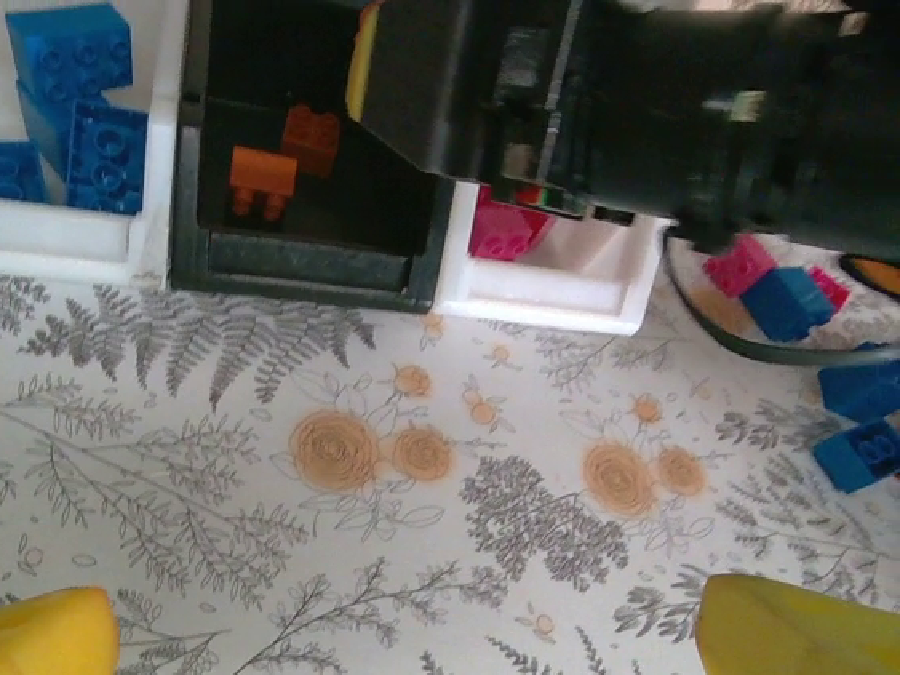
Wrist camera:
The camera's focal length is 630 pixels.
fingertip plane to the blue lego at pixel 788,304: 31.9 cm
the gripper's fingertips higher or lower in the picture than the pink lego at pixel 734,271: lower
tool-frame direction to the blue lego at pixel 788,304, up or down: down
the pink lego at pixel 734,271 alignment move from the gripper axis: 22.8 cm to the right, 4.2 cm down
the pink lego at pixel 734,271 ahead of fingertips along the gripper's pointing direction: 34.2 cm
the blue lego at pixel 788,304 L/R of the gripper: right
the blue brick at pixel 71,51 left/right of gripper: left
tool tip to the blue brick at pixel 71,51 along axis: 24.7 cm
